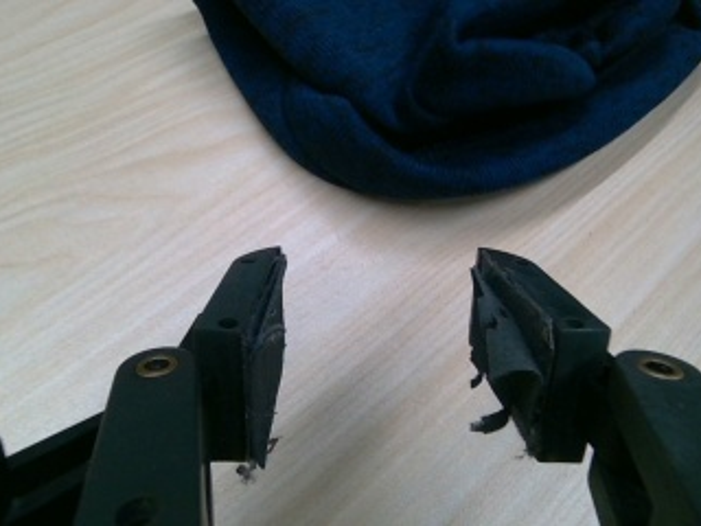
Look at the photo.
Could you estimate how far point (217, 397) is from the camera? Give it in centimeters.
7.4 centimeters
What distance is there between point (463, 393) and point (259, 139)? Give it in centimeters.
11.8 centimeters
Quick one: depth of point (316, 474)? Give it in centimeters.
12.1 centimeters
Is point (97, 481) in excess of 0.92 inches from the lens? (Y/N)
Y
